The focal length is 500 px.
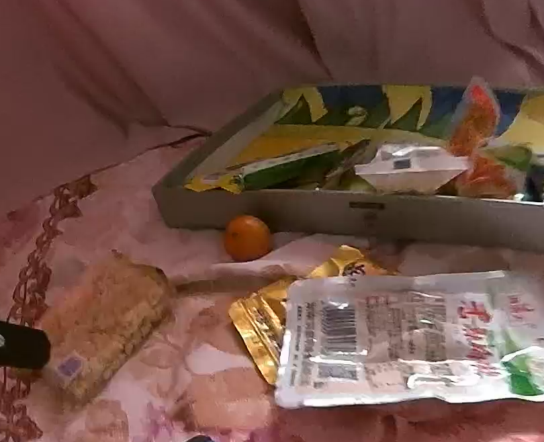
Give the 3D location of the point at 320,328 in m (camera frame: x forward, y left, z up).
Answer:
(0.273, -0.026, -0.059)

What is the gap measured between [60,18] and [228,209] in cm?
36.7

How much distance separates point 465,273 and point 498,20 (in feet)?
1.365

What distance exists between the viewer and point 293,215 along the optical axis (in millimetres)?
349

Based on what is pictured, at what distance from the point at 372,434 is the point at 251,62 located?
19.39 inches

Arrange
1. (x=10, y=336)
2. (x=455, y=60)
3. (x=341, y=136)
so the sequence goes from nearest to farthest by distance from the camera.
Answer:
1. (x=10, y=336)
2. (x=341, y=136)
3. (x=455, y=60)

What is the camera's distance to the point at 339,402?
0.698 ft

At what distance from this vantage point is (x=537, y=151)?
39.9 centimetres

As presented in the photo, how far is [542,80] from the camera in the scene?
1.657ft

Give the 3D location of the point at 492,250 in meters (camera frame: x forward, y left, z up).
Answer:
(0.298, -0.139, -0.016)

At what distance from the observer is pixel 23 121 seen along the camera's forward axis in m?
0.577

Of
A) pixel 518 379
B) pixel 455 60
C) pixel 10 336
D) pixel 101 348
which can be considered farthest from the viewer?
pixel 455 60

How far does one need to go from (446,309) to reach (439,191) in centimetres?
7.5

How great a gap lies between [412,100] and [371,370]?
0.354 meters

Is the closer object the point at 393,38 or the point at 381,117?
the point at 381,117

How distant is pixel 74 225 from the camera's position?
0.439 meters

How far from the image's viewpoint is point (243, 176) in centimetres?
34.8

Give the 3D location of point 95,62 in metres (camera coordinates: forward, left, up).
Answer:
(0.571, 0.222, 0.198)

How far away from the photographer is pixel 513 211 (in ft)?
0.898

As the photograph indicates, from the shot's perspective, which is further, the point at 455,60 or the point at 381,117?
the point at 455,60

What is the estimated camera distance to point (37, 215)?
47.9 centimetres

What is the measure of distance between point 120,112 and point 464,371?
0.521m

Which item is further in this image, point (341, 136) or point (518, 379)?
point (341, 136)
